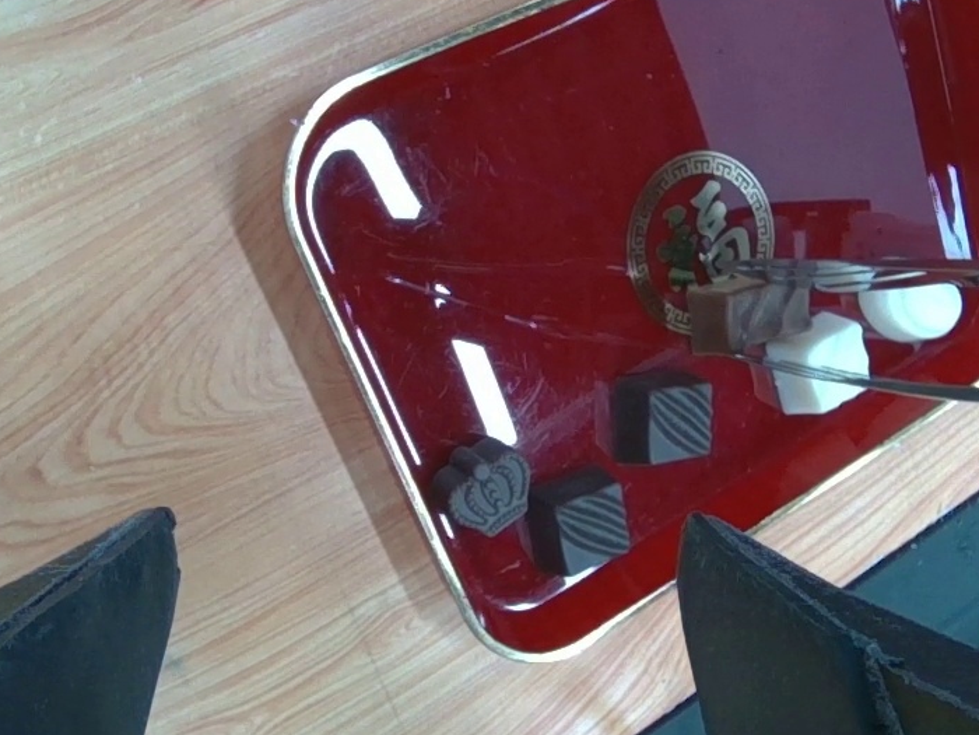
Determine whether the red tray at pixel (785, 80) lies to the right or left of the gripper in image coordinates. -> Right.
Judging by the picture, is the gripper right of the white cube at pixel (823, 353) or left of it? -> Left.
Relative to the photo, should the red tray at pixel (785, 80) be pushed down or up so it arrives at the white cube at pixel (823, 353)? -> Down.
